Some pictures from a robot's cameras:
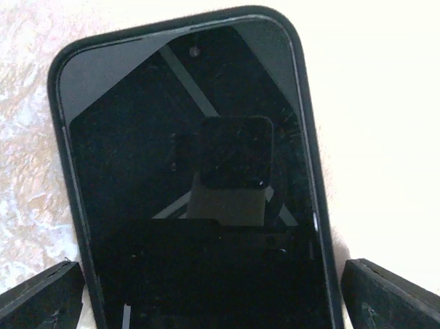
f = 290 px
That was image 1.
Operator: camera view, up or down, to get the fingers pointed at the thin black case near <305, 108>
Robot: Up, toward the thin black case near <305, 108>.
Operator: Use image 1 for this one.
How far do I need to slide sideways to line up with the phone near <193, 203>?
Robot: Roughly 0.6 centimeters left.
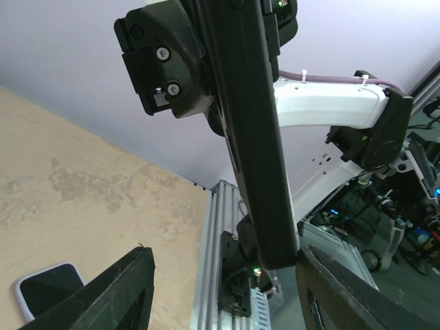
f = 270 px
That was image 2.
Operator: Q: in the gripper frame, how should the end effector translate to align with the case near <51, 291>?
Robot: Approximately 23.2 centimeters left and 23.7 centimeters down.
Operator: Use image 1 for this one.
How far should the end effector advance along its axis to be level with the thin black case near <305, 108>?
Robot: 1.4 centimeters.
